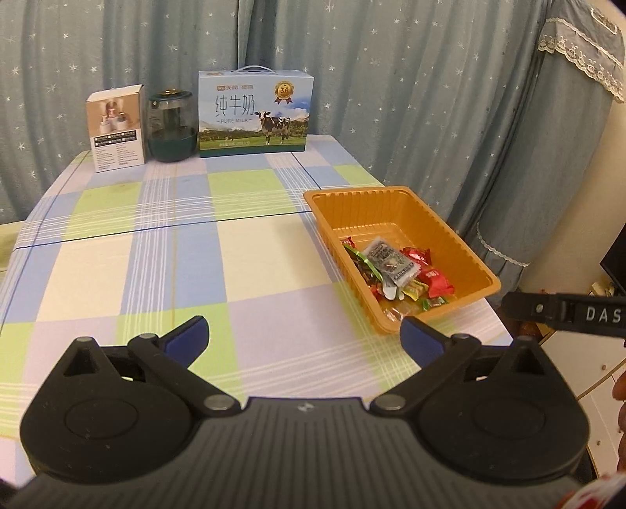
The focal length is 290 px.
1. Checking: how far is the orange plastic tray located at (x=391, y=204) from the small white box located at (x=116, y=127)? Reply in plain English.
The segment joining the orange plastic tray located at (x=391, y=204) and the small white box located at (x=116, y=127) has a length of 62.2 cm.
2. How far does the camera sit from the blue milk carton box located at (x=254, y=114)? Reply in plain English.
The camera is separated from the blue milk carton box located at (x=254, y=114) by 63.5 cm.
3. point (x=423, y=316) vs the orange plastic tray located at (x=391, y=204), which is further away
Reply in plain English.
Of point (x=423, y=316) and the orange plastic tray located at (x=391, y=204), the camera is farther from the orange plastic tray located at (x=391, y=204).
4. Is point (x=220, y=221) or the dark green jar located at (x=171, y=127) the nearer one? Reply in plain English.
Point (x=220, y=221) and the dark green jar located at (x=171, y=127) differ in depth, and the closer of them is point (x=220, y=221).
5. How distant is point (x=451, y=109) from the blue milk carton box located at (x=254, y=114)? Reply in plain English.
The estimated distance from point (x=451, y=109) to the blue milk carton box located at (x=254, y=114) is 85.7 cm.
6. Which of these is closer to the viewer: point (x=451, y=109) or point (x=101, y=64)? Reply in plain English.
The nearer to the camera, of point (x=451, y=109) and point (x=101, y=64), is point (x=101, y=64).
